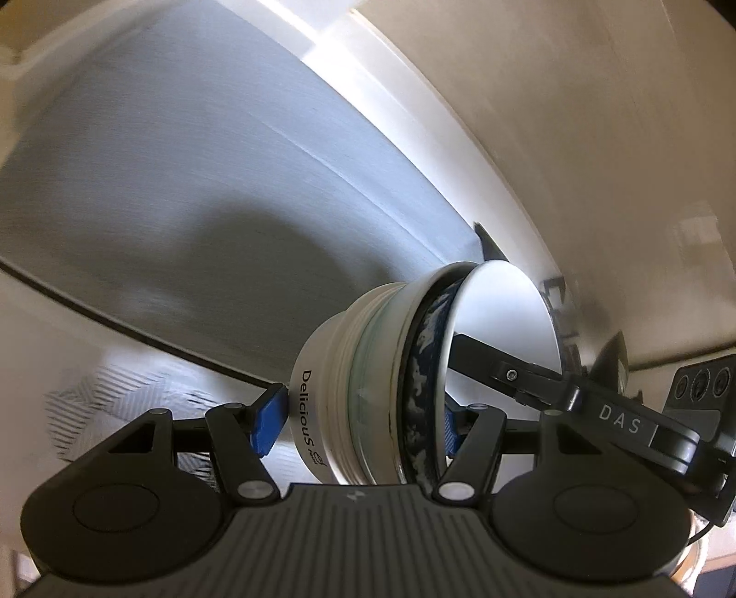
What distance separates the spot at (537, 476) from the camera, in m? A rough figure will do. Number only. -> 0.06
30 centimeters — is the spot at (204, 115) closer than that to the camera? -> Yes.
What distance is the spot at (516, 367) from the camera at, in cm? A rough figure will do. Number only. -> 16
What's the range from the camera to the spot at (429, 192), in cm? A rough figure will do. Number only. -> 33
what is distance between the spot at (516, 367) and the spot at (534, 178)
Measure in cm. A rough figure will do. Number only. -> 47
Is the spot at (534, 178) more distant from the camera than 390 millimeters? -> Yes.
